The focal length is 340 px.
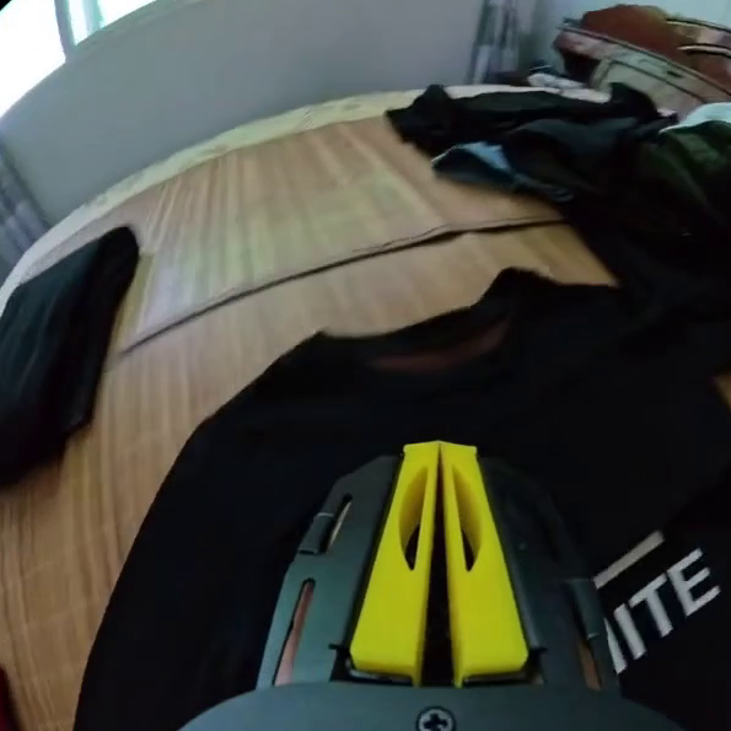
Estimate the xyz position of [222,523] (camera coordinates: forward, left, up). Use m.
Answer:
(0.312, 0.150, -0.147)

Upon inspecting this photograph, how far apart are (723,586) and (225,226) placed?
0.961m

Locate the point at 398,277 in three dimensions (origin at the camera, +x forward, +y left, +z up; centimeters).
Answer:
(50.0, -4.4, 12.8)

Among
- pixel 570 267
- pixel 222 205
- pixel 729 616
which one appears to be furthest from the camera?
pixel 222 205

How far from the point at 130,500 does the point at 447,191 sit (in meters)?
0.716

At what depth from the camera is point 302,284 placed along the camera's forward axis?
20.29 inches

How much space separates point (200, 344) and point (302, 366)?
0.182 m

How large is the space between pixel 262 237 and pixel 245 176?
36.6 centimetres

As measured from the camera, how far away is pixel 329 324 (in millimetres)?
460

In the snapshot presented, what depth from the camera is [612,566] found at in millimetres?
224

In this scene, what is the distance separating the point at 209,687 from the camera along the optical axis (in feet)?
0.741

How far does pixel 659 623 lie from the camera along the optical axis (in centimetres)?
17.9

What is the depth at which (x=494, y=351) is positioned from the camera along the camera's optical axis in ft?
1.282

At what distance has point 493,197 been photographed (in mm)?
617

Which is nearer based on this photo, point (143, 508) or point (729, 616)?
point (729, 616)

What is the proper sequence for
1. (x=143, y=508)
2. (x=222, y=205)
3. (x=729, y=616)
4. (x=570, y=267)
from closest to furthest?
(x=729, y=616) → (x=143, y=508) → (x=570, y=267) → (x=222, y=205)

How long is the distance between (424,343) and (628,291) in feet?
1.128

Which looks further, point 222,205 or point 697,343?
point 222,205

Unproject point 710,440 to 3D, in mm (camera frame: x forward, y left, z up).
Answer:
(257, -389, -59)

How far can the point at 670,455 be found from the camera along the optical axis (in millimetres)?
263

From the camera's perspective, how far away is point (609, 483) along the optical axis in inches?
10.40

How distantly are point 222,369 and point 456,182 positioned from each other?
1.842 feet

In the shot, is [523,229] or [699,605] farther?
[523,229]
